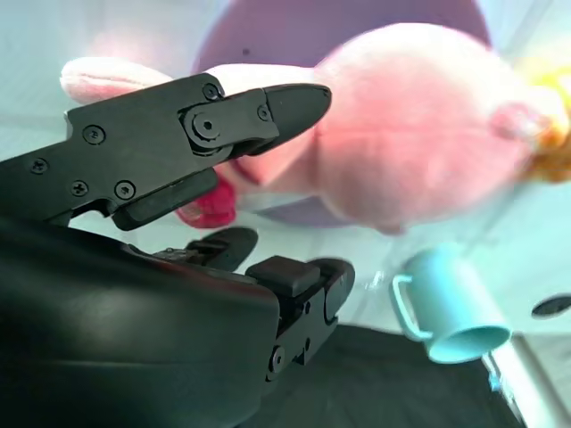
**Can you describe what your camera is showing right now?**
My black gripper is over a pink plush toy lying on a purple round object, with a light blue mug nearby on a pale surface.

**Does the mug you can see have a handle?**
Yes, it has a handle on its side.

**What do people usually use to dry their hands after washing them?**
A towel

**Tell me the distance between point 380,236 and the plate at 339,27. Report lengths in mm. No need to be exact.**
About 215 millimeters

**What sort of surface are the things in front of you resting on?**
A pale, whitish surface

